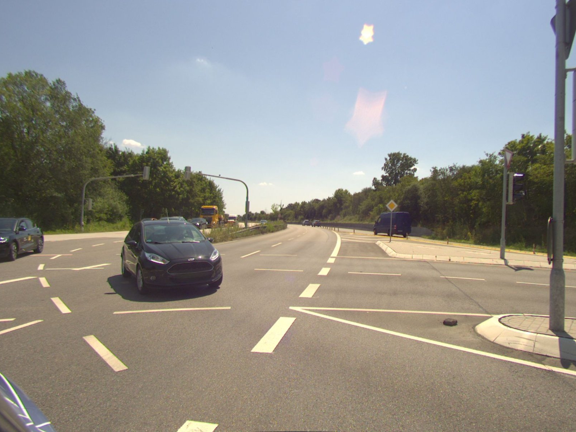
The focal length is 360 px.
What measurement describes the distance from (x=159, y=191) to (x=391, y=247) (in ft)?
148

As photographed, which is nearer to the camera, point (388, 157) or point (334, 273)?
point (334, 273)

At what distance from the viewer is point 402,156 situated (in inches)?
2668

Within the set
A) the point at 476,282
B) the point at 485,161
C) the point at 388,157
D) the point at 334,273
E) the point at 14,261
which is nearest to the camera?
the point at 476,282

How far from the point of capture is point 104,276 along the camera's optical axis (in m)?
9.75

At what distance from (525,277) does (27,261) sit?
16068 mm

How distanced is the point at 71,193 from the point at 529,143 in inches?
1809

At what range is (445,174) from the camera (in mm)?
39048

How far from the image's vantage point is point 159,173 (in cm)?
5661

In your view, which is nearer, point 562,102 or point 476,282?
point 562,102

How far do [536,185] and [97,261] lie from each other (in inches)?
1459

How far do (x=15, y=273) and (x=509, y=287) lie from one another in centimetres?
1303

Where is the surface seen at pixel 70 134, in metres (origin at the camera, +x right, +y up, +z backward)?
(-22.33, 8.16, -37.68)

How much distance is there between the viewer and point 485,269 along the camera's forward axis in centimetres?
1188

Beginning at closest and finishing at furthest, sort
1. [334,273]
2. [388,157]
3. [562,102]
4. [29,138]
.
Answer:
[562,102], [334,273], [29,138], [388,157]

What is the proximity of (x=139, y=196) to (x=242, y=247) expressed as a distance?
46120 millimetres

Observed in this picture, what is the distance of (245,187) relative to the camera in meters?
36.2

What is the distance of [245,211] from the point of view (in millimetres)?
36399

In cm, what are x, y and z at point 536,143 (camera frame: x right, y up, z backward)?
(2324, 656, -3289)

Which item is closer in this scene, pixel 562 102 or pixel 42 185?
pixel 562 102

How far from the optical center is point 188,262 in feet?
26.3

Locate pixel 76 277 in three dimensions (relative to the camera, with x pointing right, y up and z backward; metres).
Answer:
(-5.52, -1.56, -9.58)

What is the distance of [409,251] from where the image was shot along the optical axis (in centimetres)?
1648
